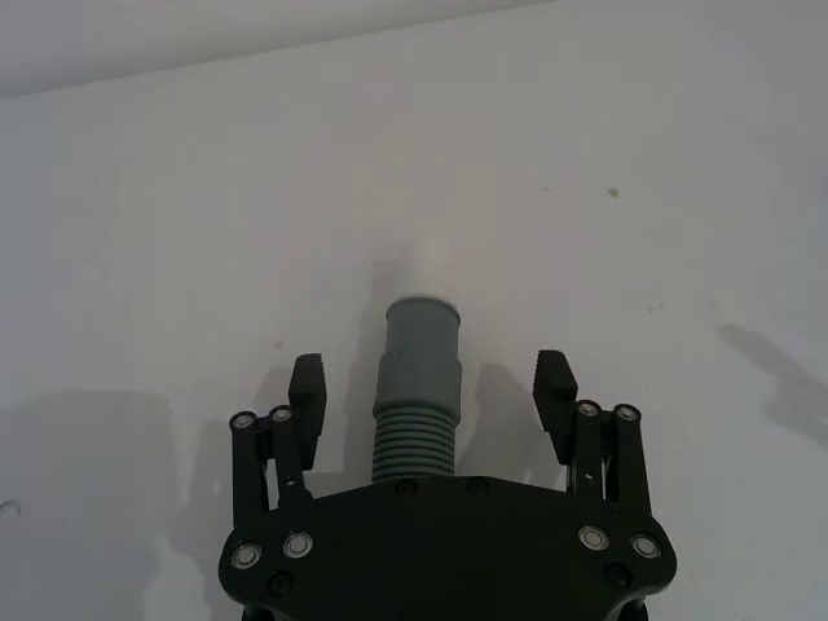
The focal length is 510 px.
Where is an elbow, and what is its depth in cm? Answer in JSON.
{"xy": [417, 419], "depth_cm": 14.7}
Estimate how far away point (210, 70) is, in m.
0.297
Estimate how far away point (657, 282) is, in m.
0.218
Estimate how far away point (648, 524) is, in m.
0.103
